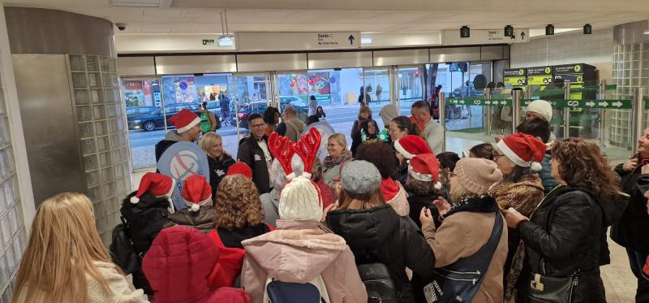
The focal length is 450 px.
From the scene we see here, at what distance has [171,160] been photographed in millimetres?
3320

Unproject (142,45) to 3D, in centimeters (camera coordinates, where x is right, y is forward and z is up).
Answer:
(-338, 832, 197)

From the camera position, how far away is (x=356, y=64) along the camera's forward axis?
11.1 m

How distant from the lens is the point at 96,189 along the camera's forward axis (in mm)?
4766

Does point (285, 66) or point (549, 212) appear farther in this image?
point (285, 66)

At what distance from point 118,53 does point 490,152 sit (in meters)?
8.15

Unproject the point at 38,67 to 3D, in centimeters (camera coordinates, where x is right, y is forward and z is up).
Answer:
(-263, 411, 77)

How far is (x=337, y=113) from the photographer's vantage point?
1320 centimetres

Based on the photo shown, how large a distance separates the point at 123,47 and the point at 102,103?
3967 mm

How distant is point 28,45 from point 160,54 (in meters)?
5.70

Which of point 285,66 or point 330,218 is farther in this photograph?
point 285,66

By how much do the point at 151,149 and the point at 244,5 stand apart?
778cm

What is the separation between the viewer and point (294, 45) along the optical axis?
23.3ft

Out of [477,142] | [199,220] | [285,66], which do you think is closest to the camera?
[199,220]

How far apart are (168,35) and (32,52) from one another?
4652 mm

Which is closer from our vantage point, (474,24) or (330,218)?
(330,218)

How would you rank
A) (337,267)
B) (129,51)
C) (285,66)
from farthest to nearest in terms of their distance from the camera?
(285,66), (129,51), (337,267)

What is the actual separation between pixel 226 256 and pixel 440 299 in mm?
1091

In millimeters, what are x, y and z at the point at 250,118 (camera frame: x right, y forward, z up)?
(-767, 4629, 344)

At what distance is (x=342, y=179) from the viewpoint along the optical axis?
2117 millimetres

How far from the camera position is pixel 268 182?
4.48 meters

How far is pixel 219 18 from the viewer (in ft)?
19.0

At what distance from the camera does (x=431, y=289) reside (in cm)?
231
